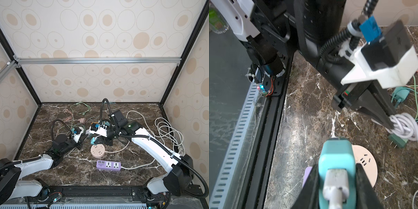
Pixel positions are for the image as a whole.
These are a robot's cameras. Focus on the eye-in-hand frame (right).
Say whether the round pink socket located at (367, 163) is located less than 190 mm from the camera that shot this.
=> No.
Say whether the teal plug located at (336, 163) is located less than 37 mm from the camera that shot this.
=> No.
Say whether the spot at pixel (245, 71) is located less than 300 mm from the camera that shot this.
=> No.
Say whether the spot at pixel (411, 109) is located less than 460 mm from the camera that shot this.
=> Yes.
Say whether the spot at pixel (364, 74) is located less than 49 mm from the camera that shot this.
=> No.
